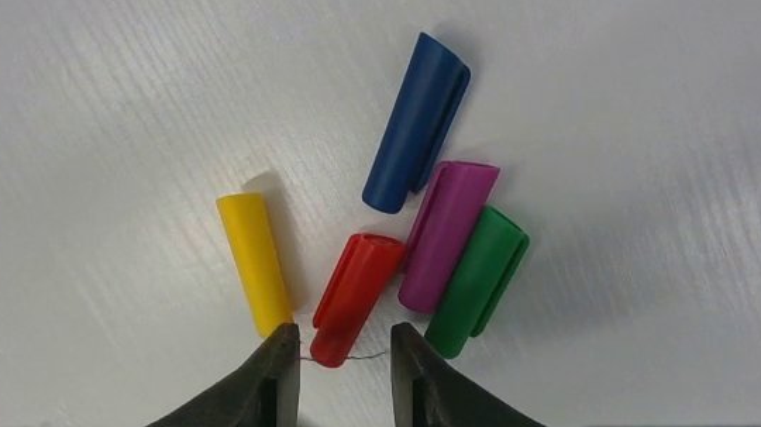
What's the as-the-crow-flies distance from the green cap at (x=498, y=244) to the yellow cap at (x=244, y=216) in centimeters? 6.5 centimeters
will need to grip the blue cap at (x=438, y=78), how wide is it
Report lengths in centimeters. 1.4 centimeters
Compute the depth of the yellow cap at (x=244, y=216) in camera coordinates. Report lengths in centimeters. 14.5 centimeters
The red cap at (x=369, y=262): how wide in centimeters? 1.3 centimeters
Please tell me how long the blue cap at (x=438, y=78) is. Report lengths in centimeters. 4.0 centimeters
